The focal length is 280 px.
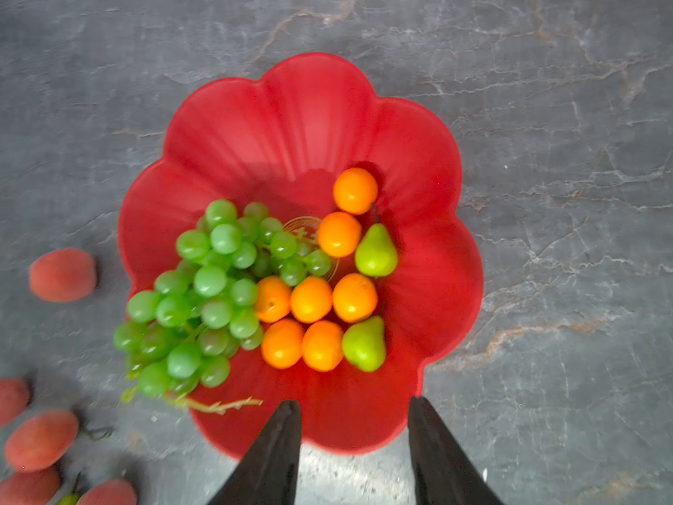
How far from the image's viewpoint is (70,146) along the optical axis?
0.999 ft

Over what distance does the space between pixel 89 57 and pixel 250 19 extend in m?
0.18

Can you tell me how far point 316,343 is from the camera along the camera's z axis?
0.20 meters

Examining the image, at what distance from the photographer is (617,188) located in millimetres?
192

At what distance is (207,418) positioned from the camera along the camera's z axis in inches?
7.72

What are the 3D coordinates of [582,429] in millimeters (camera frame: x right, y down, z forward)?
(171, 115, 187)

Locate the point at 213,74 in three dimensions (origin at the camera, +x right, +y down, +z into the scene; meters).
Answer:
(-0.115, -0.157, 0.273)

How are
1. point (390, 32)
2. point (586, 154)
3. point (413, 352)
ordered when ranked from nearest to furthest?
1. point (413, 352)
2. point (586, 154)
3. point (390, 32)

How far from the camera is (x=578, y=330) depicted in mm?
192

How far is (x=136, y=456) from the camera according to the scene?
0.863 ft

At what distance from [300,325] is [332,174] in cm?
11.6

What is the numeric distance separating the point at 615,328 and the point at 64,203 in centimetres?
49.1

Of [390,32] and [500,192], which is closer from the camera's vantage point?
[500,192]

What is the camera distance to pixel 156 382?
0.582 ft

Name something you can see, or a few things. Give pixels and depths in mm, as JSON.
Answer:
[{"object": "fruit bowl", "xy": [307, 113], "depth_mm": 213}]

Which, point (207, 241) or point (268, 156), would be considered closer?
point (207, 241)

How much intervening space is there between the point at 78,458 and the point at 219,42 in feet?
1.27

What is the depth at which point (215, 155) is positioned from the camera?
9.03 inches
